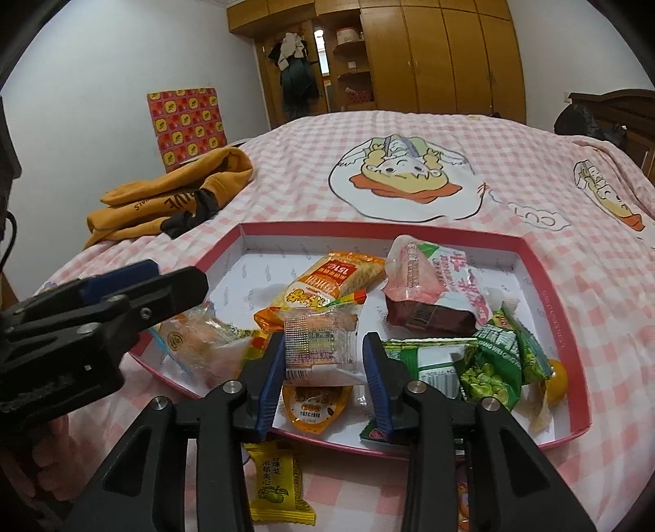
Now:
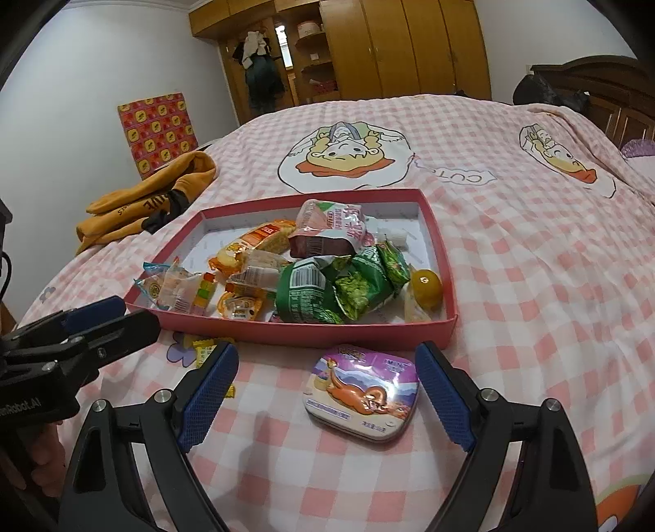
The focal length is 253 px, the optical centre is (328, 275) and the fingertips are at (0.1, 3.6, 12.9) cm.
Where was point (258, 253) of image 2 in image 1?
[343, 317]
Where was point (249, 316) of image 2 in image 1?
[325, 418]
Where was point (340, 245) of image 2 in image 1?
[460, 318]
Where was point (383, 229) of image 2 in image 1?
[494, 290]
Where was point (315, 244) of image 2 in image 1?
[423, 310]
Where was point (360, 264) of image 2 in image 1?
[496, 355]
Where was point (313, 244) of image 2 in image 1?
[420, 309]
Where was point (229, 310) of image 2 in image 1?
[298, 402]
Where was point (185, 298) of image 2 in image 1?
[221, 374]
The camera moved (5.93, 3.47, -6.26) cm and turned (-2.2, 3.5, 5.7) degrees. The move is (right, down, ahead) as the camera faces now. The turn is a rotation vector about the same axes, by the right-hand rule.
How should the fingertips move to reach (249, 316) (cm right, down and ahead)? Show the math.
Same point in image 1: (325, 418)
Lens distortion: too large to triangulate
Depth ~ 17.5 cm
Right of the camera ~ -5.7 cm
Down from the camera ~ 3.0 cm
Offset = (right, down, depth) - fingertips = (-5.7, 3.0, 17.5) - (0.1, 3.6, 12.9) = (-5.8, -0.6, 4.6) cm
Between the fingers? no
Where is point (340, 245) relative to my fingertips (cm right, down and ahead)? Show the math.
Same point in image 1: (460, 318)
Lens distortion: too large to triangulate
Depth ~ 19.5 cm
Right of the camera = (x - centre x) * depth / focal length = (340 - 328) * 19.5 / 253 = 0.9 cm
Down from the camera = (y - centre y) * depth / focal length = (245 - 275) * 19.5 / 253 = -2.3 cm
Offset = (right, down, depth) - fingertips = (0.9, -2.3, 19.5) - (0.1, 3.6, 12.9) = (0.8, -5.9, 6.6) cm
Between the fingers? no
